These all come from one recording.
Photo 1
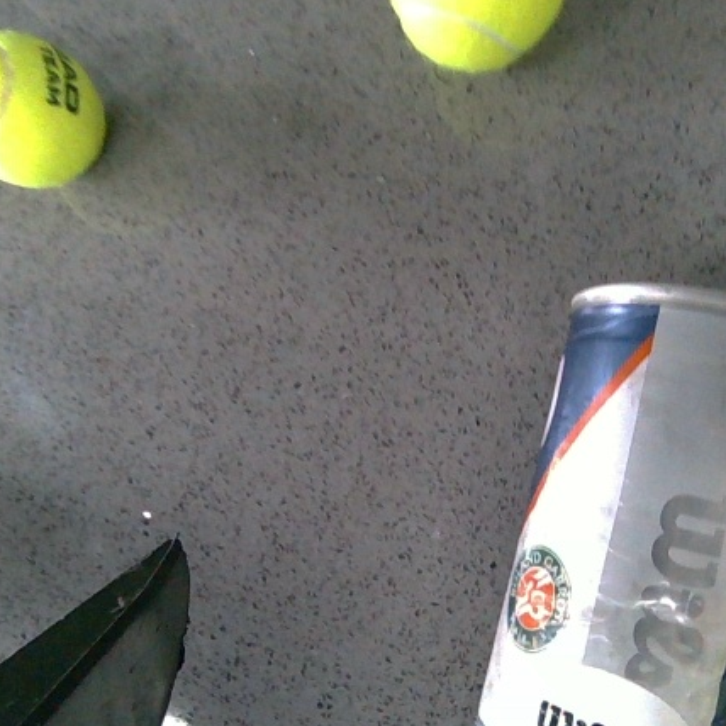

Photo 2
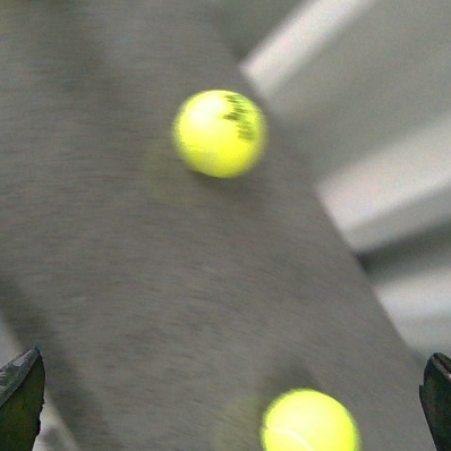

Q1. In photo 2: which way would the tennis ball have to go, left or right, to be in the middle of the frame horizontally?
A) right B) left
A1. B) left

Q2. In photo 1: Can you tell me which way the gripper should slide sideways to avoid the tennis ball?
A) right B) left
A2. A) right

